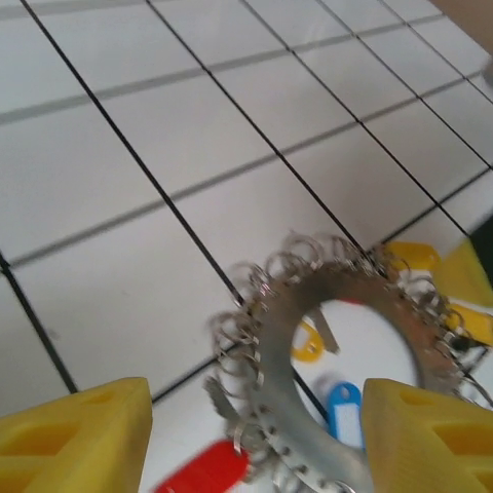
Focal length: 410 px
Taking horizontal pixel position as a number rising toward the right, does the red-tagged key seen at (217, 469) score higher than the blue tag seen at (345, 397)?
no
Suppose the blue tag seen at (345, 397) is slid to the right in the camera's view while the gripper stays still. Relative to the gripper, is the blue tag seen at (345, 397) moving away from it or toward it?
away from it
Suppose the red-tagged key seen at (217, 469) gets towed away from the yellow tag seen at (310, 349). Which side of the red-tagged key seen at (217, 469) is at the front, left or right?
left
